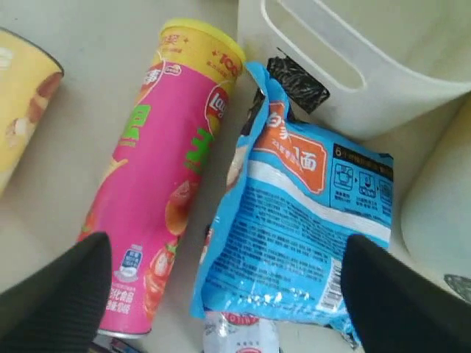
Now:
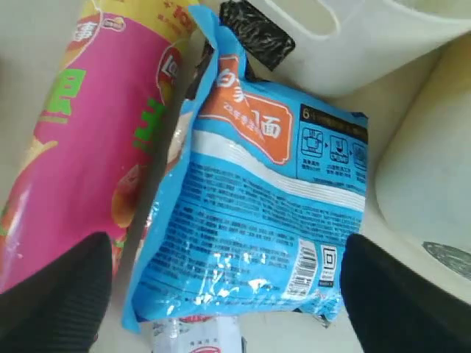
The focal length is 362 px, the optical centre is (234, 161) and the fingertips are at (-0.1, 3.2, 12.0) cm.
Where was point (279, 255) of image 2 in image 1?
[315, 269]
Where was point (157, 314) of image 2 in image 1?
[218, 306]
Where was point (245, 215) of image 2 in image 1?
[288, 232]
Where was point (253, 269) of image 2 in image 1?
[293, 278]
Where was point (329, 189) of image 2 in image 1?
[358, 218]
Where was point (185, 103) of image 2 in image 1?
[241, 138]
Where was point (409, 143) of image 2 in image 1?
[429, 182]
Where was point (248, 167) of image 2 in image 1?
[291, 193]
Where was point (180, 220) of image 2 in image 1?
[236, 232]
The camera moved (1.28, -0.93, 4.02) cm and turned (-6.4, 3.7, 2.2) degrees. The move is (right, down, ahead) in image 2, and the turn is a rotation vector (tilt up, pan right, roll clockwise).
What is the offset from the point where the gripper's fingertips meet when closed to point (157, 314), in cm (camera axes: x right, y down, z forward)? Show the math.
Match in image 1: (218, 306)
Lens distortion: small
With the camera's turn undone = (218, 306) rotated by (6.4, -3.7, -2.2) degrees = (200, 262)
Parallax in y = 262 - 314 = -52 px
Pixels from centre = 262 - 161 = 101 px
Depth = (focal length * move down - pixels from centre * move ahead) / parallax = (362 * (-0.93) - 101 * 4.02) / (-52) = (-336.66 - 406.02) / (-52) = -742.68 / (-52) = 14.3 cm
Right of the camera = (x - centre x) * depth / focal length = (157 - 234) * 14.3 / 362 = -3.0 cm
Down from the camera = (y - centre y) * depth / focal length = (314 - 161) * 14.3 / 362 = 6.0 cm
Offset = (right, down, depth) - fingertips = (-3.0, 6.0, 14.3) - (-0.1, 3.2, 12.0) = (-2.9, 2.8, 2.3) cm
Would the fingertips close on that exact spot? no
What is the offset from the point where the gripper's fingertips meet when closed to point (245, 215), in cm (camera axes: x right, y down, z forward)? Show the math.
Match in image 1: (288, 232)
Lens distortion: small
With the camera's turn undone = (288, 232) rotated by (6.4, -3.7, -2.2) degrees = (266, 189)
Parallax in y = 189 - 215 = -26 px
Pixels from centre = 189 - 161 = 28 px
Depth = (focal length * move down - pixels from centre * move ahead) / parallax = (362 * (-0.93) - 28 * 4.02) / (-26) = (-336.66 - 112.56) / (-26) = -449.22 / (-26) = 17.3 cm
Right of the camera = (x - centre x) * depth / focal length = (245 - 234) * 17.3 / 362 = 0.5 cm
Down from the camera = (y - centre y) * depth / focal length = (215 - 161) * 17.3 / 362 = 2.6 cm
Offset = (right, down, depth) - fingertips = (0.5, 2.6, 17.3) - (-0.1, 3.2, 12.0) = (0.6, -0.6, 5.3) cm
Would the fingertips close on that exact spot? no
